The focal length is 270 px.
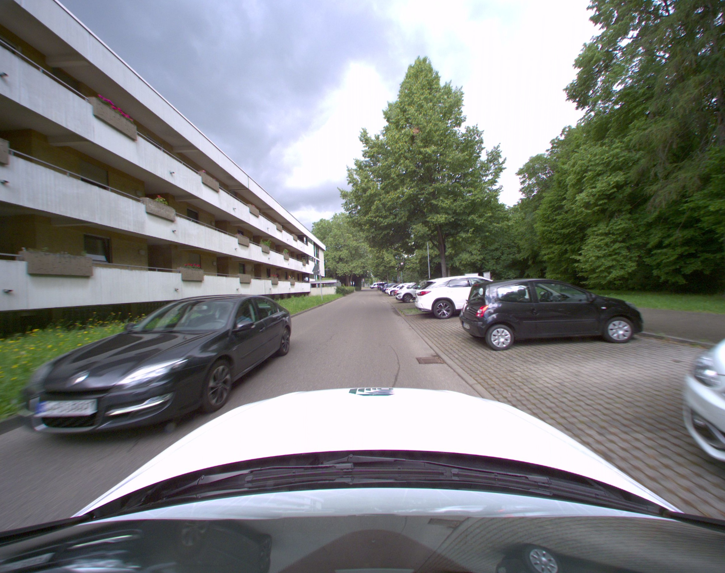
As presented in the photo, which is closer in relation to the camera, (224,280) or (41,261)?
(41,261)

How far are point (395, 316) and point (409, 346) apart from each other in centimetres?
674

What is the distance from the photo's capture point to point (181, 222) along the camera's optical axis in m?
13.3

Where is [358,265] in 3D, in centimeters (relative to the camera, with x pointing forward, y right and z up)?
(7108, -242, 494)

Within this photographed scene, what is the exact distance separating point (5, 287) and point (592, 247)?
2471cm

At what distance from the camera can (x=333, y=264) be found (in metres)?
70.3

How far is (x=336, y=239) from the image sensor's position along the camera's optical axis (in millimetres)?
72939

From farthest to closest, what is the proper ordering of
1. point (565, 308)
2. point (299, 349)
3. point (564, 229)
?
point (564, 229)
point (299, 349)
point (565, 308)

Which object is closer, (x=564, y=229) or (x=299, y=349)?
(x=299, y=349)

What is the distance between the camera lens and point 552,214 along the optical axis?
81.8 feet

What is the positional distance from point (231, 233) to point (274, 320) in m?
18.4

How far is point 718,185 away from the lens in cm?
950

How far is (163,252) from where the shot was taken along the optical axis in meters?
14.6

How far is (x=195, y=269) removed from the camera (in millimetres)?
14157

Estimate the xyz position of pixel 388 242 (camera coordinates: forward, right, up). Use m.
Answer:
(15.13, 1.14, 2.34)

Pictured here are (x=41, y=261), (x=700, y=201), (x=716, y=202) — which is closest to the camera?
(x=41, y=261)

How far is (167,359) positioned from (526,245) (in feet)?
129

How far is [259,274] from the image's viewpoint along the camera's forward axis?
26.3 m

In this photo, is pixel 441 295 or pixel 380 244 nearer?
pixel 441 295

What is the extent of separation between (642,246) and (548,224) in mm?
8820

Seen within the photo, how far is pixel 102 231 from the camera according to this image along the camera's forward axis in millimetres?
10831

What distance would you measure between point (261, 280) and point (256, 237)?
5.92 metres

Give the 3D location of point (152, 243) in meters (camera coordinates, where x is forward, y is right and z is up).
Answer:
(14.04, -11.16, 2.10)
